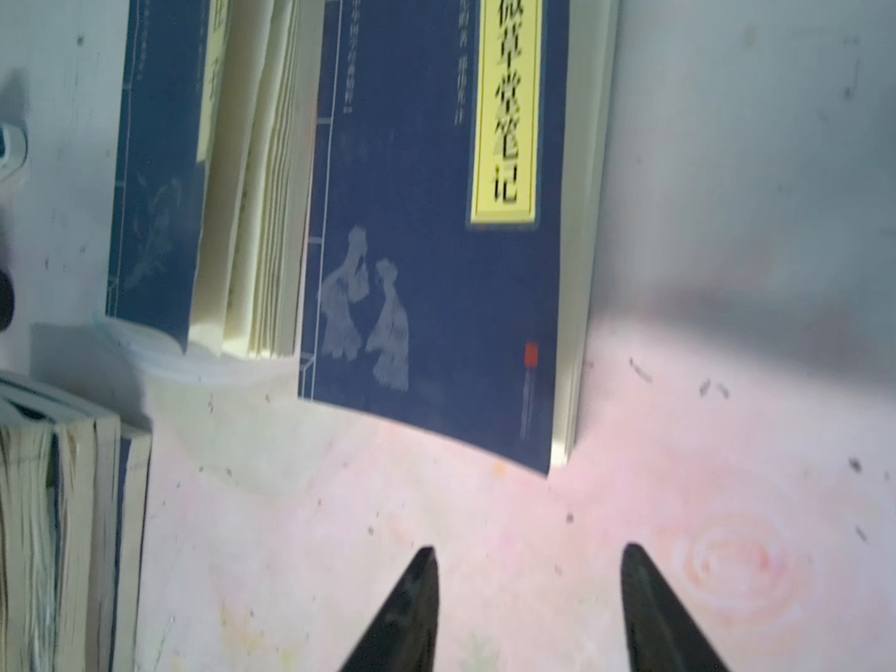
To line the gripper up with the yellow label at x=502, y=184 in its own frame, it must move 5.7 centimeters up.
The side of the gripper that the book at x=408, y=232 is on is the left.
In this camera frame, the fingers aim at the book at x=408, y=232 once they move up.
Measured sideways from the fingers, the position of the yellow label at x=502, y=184 is 0.9 centimeters to the left.
From the lens, the book at x=408, y=232 is about 17.2 centimeters away.
The forward offset of the yellow label at x=502, y=184 from the gripper's fingertips along the approach axis is 9.6 centimeters.
